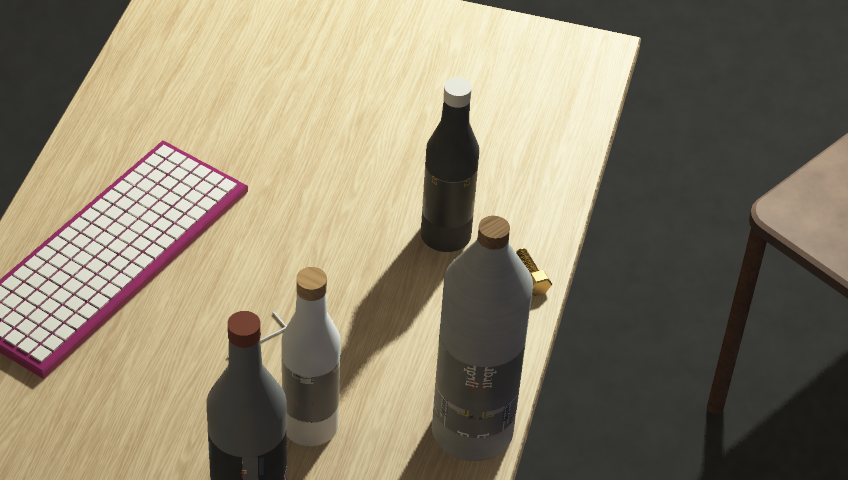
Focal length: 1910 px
> How far are the keyboard located at (x=108, y=254) and the bottle located at (x=311, y=364) from each other? [cm]
37 centimeters
> How far back from the lens is the bottle located at (x=311, y=364)? [cm]
192 centimeters
> Which object has the greater depth, the surface at (x=200, y=377) or the surface at (x=156, y=82)?
the surface at (x=156, y=82)
> What's the spatial distance between the bolt located at (x=538, y=275) and the surface at (x=113, y=292)? [cm]
48 centimeters
